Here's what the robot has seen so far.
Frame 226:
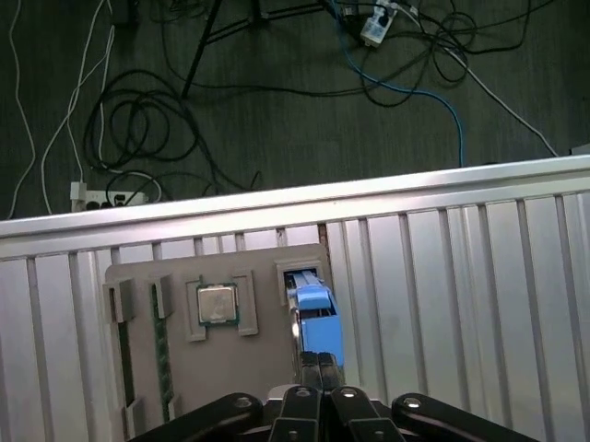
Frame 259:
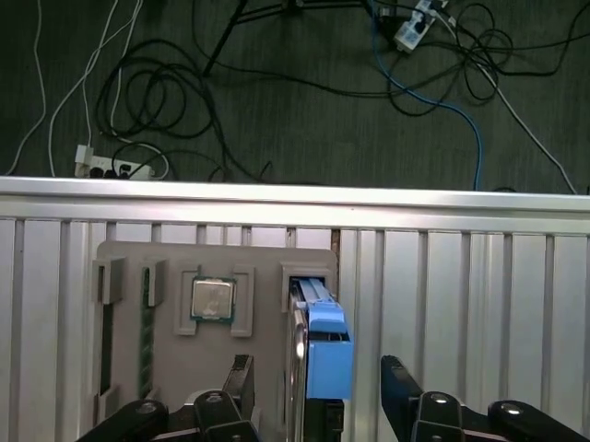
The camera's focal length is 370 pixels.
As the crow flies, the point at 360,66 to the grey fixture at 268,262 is 41 inches.
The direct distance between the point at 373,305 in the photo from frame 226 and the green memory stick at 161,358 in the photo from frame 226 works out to 8 inches.
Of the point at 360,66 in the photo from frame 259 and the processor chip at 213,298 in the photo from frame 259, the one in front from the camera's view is the processor chip at 213,298 in the photo from frame 259.
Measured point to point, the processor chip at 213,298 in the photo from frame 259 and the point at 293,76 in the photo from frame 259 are 41 inches apart.
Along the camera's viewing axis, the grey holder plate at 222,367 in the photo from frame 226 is 13 inches out.
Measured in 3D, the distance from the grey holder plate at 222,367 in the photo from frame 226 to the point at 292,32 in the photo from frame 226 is 46 inches.
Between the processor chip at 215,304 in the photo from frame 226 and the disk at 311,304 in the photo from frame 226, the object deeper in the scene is the processor chip.
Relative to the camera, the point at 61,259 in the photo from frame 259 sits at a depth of 13 inches.
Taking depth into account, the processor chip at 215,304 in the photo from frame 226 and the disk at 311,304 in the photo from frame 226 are 6 inches apart.
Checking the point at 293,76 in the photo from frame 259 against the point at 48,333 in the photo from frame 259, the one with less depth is the point at 48,333 in the photo from frame 259.
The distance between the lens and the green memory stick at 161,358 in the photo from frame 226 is 13 inches.
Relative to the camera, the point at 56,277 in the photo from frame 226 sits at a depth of 14 inches.
